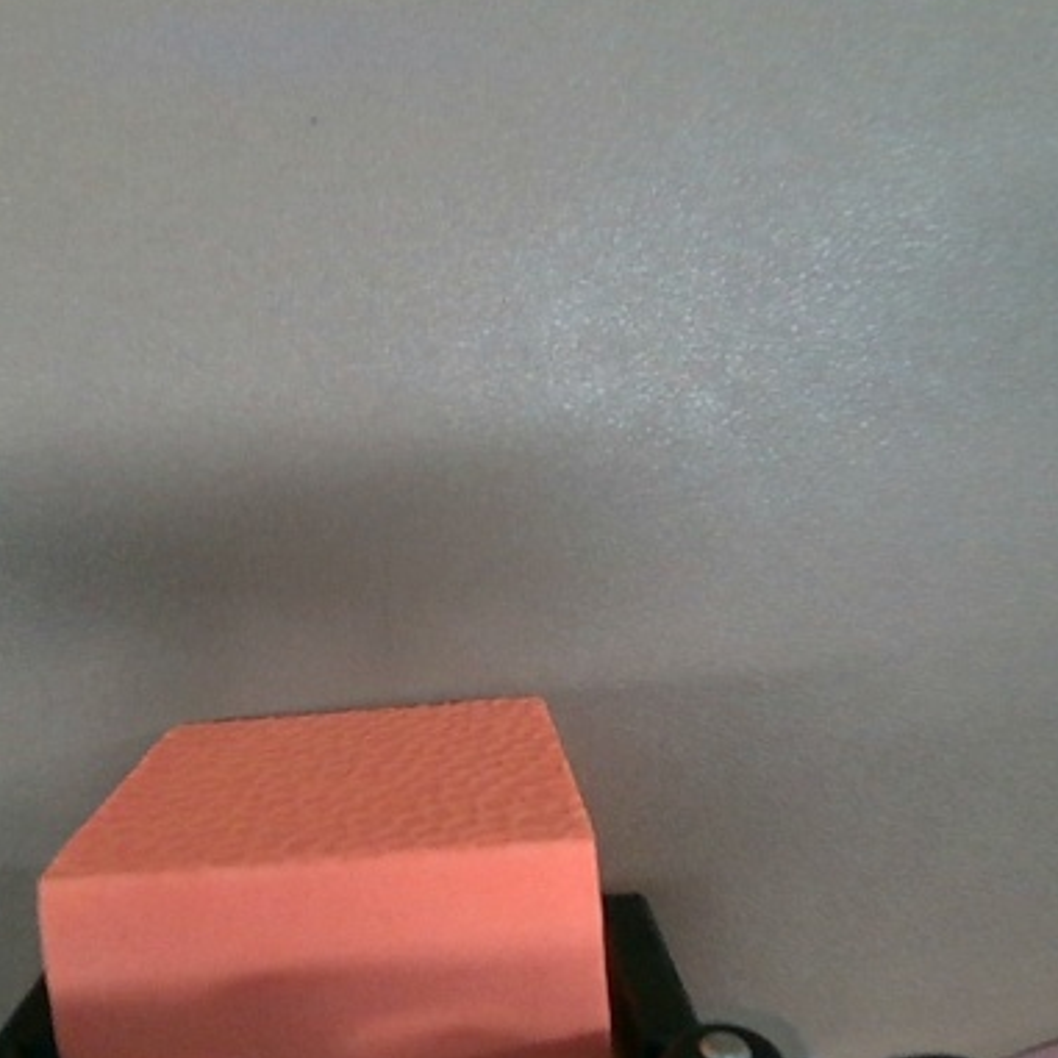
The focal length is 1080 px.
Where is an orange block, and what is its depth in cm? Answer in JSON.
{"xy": [320, 928], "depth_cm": 11.4}
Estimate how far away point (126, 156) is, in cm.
16.2
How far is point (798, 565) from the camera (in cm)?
16.6
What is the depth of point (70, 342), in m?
0.16
